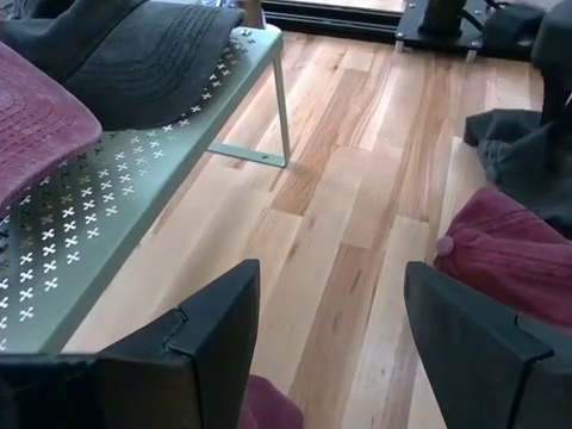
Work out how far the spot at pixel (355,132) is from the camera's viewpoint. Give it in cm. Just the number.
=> 48.0
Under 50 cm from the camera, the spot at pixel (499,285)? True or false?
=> true
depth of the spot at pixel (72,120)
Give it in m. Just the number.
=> 0.199
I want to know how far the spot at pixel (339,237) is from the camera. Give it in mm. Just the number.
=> 378
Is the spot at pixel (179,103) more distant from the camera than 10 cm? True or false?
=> true
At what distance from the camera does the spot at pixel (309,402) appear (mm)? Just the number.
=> 284
